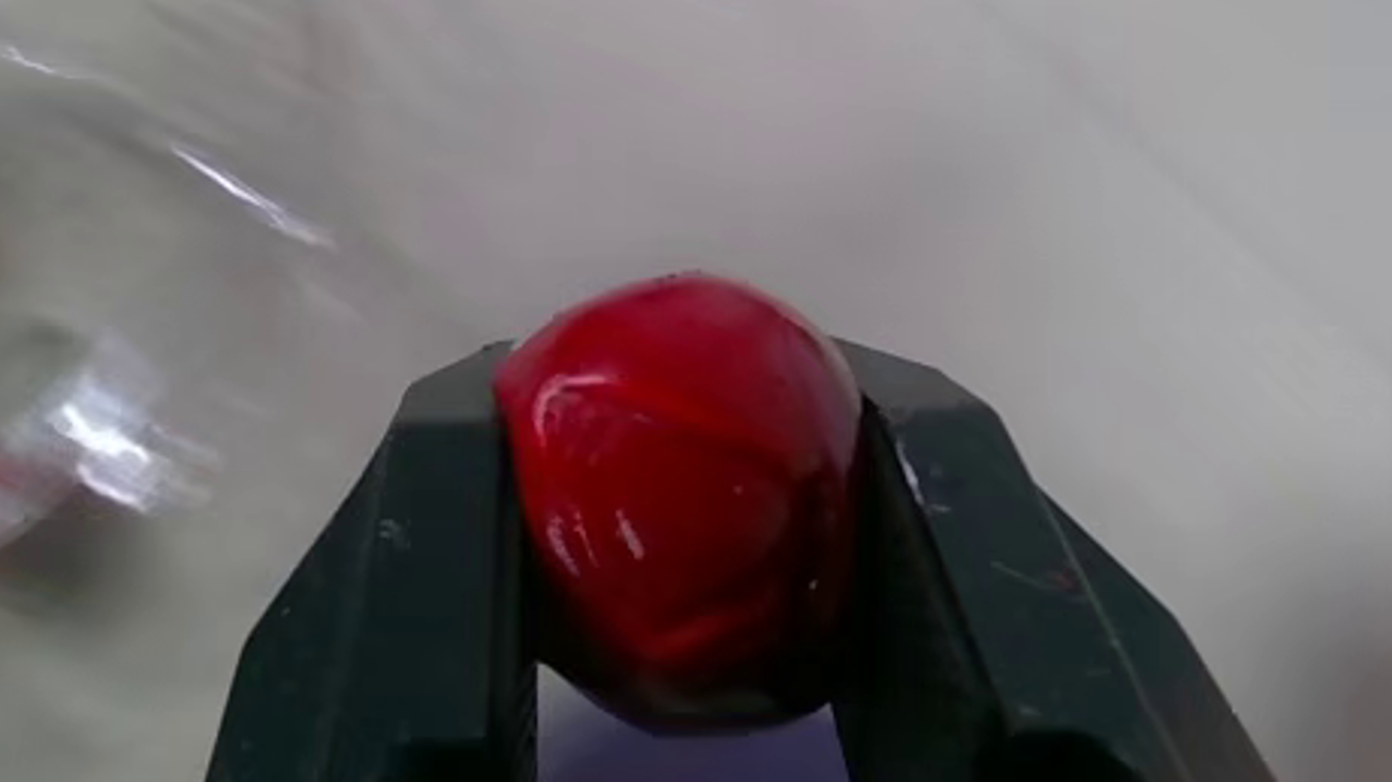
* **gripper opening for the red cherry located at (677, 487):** 21 mm
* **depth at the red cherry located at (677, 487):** 69 mm
